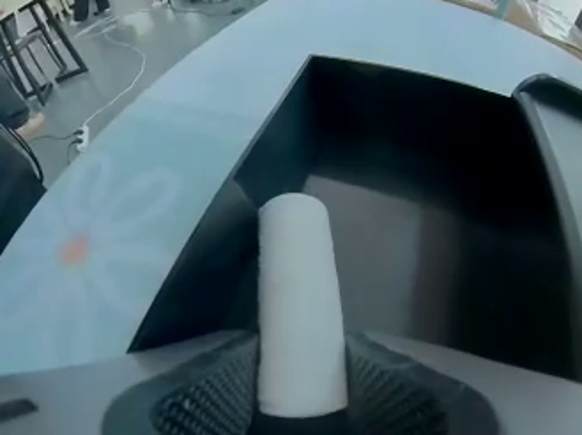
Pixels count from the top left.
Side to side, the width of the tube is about 3 cm.
